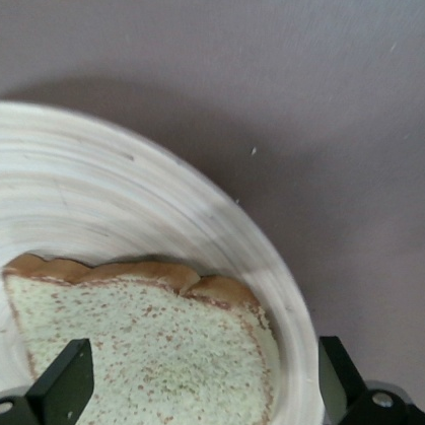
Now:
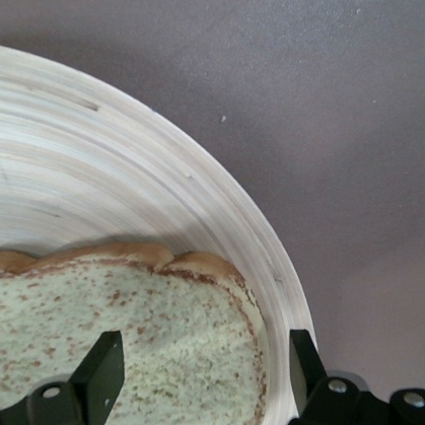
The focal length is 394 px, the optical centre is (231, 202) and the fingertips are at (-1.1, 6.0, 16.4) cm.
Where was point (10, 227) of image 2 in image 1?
[70, 241]
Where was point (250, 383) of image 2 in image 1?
[258, 393]
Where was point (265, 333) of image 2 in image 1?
[275, 351]
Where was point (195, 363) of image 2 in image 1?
[212, 370]
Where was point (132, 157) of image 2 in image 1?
[163, 196]
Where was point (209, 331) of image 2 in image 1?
[224, 347]
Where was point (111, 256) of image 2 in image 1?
[145, 277]
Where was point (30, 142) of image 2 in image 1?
[83, 179]
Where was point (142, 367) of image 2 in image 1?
[170, 367]
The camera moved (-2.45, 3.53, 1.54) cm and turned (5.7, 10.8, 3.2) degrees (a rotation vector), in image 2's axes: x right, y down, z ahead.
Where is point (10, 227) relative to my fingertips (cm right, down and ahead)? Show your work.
Same point in image 1: (70, 241)
Lens distortion: small
Corrected for the turn = (70, 241) rotated by (-5.7, -10.8, -3.2) degrees = (-25, 300)
Parallax in y = 300 - 227 = 73 px
Pixels from centre = 300 - 202 = 98 px
Depth = (focal length · move down - pixels from centre · move ahead) / parallax = (394 · 3.53 - 98 · 1.54) / 73 = (1390.82 - 150.92) / 73 = 1239.9 / 73 = 17.0 cm
Right of the camera = (x - centre x) · depth / focal length = (10 - 231) · 17.0 / 394 = -9.5 cm
Down from the camera = (y - centre y) · depth / focal length = (227 - 202) · 17.0 / 394 = 1.1 cm
From the fingertips = (right, down, depth) - fingertips = (-9.5, 1.1, 17.0) - (-1.1, 6.0, 16.4) = (-8.4, -4.9, 0.6) cm
Would closing now pinch that exact spot? no
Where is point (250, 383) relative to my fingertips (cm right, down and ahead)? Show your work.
Same point in image 1: (258, 393)
Lens distortion: small
Corrected for the turn = (258, 393) rotated by (-5.7, -10.8, -3.2) degrees = (195, 445)
Parallax in y = 445 - 383 = 62 px
Pixels from centre = 445 - 202 = 243 px
Depth = (focal length · move down - pixels from centre · move ahead) / parallax = (394 · 3.53 - 243 · 1.54) / 62 = (1390.82 - 374.22) / 62 = 1016.6 / 62 = 16.4 cm
Right of the camera = (x - centre x) · depth / focal length = (250 - 231) · 16.4 / 394 = 0.8 cm
Down from the camera = (y - centre y) · depth / focal length = (383 - 202) · 16.4 / 394 = 7.5 cm
From the fingertips = (right, down, depth) - fingertips = (0.8, 7.5, 16.4) - (-1.1, 6.0, 16.4) = (1.9, 1.5, 0.0) cm
Would closing now pinch that exact spot? maybe
